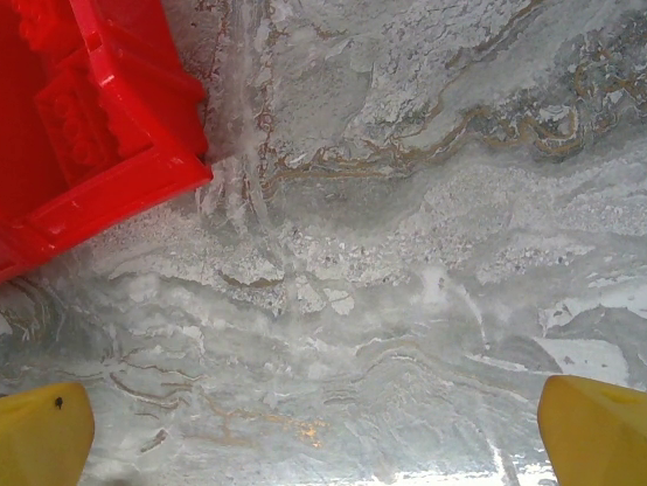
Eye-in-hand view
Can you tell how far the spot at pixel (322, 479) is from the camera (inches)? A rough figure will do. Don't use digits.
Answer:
Nine inches.
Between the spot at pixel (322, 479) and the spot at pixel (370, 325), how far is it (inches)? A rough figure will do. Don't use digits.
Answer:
Three inches.
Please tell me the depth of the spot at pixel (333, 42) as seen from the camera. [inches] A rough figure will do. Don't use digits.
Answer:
Nine inches.
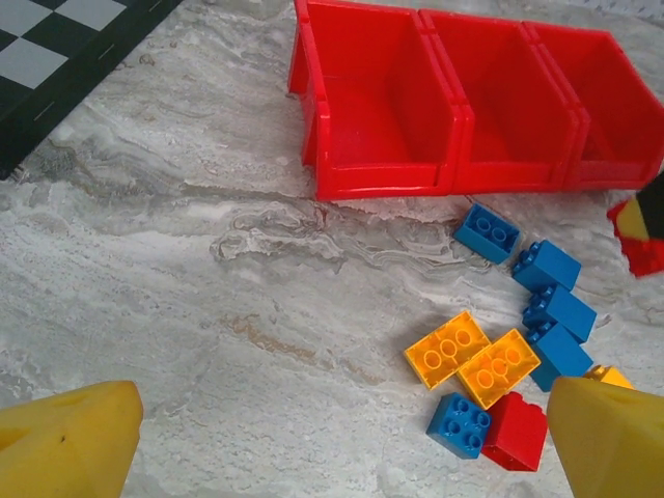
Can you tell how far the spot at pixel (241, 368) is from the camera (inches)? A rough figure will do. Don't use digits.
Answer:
Eleven inches.
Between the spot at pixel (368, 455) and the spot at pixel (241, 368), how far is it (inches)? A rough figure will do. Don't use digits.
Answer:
Four inches.
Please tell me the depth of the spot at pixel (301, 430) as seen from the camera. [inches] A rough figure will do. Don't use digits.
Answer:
Eleven inches.
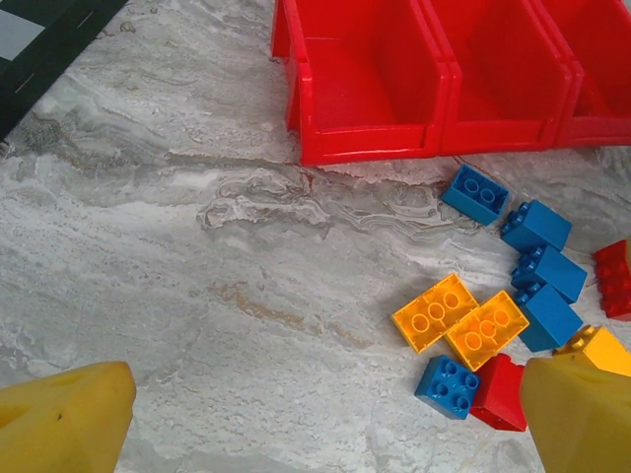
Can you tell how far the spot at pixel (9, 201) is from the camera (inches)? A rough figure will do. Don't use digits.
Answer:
Eleven inches.
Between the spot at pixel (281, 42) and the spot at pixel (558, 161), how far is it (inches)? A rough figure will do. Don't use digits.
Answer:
Twelve inches.
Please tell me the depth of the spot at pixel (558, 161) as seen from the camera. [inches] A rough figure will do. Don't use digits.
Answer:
Sixteen inches.
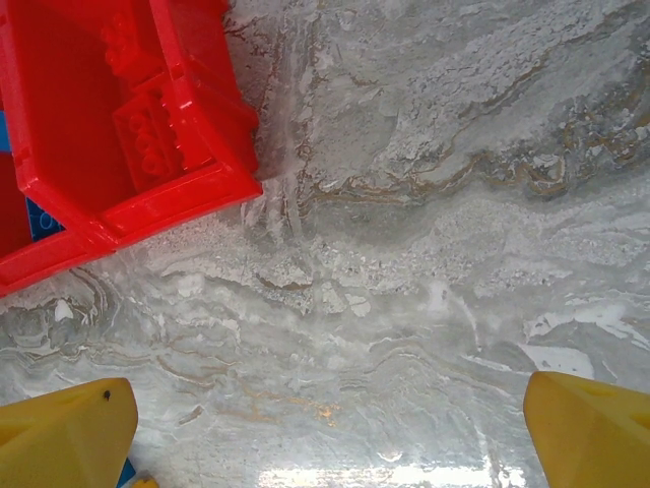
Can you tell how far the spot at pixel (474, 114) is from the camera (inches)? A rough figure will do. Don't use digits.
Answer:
Nine inches.
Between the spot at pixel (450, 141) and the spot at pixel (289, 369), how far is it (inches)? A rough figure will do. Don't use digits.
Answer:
Seven inches.
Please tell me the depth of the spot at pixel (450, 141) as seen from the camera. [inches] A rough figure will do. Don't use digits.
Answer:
Nine inches.
